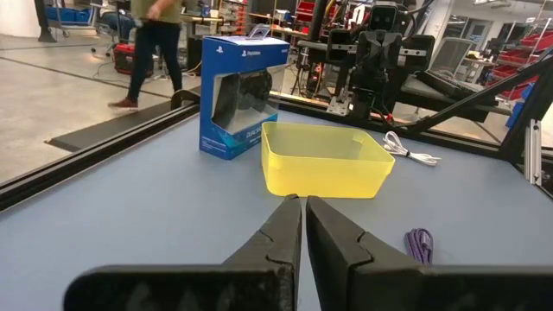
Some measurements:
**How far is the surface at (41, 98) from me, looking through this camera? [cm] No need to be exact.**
278 centimetres.

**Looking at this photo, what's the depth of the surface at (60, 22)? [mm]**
4543 millimetres.

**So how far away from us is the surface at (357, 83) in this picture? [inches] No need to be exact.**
28 inches.

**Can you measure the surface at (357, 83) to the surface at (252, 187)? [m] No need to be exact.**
0.42 metres.

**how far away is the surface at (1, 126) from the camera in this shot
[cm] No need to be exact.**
222 centimetres.

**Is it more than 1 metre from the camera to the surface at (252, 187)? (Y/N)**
N.

